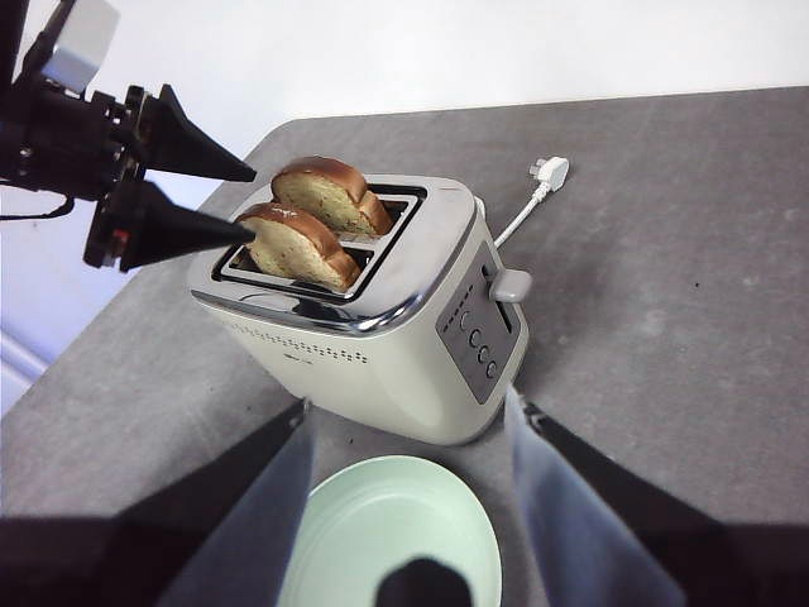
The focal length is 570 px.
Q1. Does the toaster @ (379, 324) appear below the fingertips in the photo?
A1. no

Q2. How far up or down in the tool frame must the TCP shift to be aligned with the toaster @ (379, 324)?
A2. down by 0.074 m

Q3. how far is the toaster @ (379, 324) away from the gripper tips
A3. approximately 0.245 m

